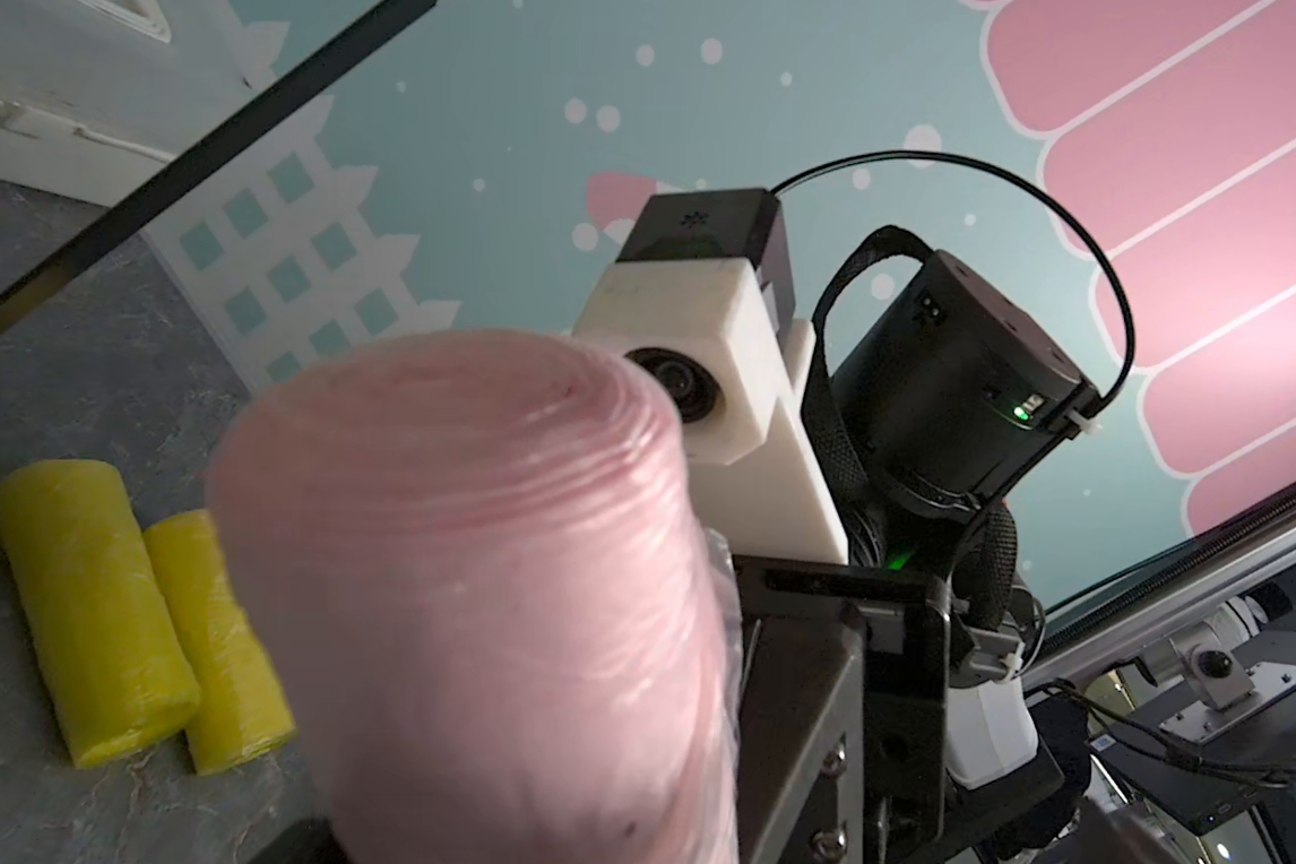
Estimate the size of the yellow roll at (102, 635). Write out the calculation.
Physical span ≈ 13.4 cm
Edge pixels: (39, 463), (143, 746)
Apparent span = √((143 - 39)² + (746 - 463)²) = 302 px
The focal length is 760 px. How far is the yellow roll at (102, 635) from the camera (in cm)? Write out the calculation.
Depth = focal length · physical span / apparent span = 760 · 13.4 / 302 = 33.7 cm
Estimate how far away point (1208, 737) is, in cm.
60.0
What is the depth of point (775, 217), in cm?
14.6
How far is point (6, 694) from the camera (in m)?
0.33
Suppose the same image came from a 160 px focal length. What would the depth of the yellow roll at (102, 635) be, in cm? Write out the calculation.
Depth = focal length · physical span / apparent span = 160 · 13.4 / 302 = 7.1 cm
